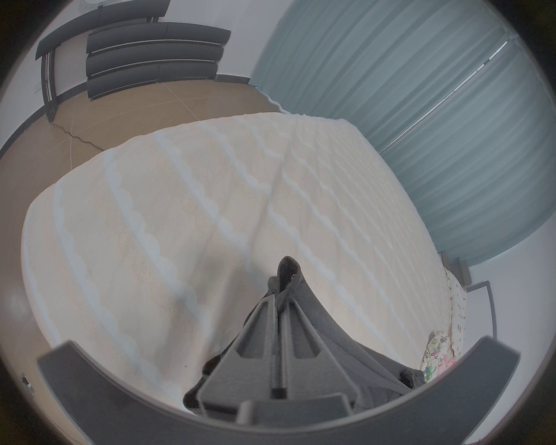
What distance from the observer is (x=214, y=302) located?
12.8 centimetres

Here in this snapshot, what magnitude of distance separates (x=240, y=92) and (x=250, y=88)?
31.6 cm

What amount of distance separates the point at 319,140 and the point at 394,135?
115.6 cm

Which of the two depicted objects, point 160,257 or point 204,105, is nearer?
point 160,257

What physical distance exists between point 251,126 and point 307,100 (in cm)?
156.0

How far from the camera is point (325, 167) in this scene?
0.35 meters

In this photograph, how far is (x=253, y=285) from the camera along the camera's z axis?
6.07 inches

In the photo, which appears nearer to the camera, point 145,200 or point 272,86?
point 145,200

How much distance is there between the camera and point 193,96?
0.93 metres

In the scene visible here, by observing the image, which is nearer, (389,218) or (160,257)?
(160,257)

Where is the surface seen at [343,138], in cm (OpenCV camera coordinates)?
(28.8, -37.2, 57.8)

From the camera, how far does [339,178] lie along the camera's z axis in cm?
36.2

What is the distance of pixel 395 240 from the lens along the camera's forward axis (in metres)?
0.39

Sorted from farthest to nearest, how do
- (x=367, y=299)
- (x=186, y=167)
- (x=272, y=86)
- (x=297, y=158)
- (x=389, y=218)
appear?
(x=272, y=86), (x=389, y=218), (x=297, y=158), (x=367, y=299), (x=186, y=167)

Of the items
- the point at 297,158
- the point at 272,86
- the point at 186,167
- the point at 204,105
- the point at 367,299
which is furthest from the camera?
the point at 272,86

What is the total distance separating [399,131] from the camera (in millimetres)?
931

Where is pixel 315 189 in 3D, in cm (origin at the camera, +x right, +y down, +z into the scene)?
(7.4, -6.6, 28.8)

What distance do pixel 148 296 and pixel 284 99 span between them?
202.4 centimetres

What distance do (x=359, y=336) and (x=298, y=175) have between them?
30.4cm

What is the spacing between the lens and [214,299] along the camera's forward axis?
129 millimetres

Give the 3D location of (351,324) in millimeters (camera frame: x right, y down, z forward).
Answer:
(114, 158, 191)

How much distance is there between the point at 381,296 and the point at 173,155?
433 millimetres

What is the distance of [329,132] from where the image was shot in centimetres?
50.9
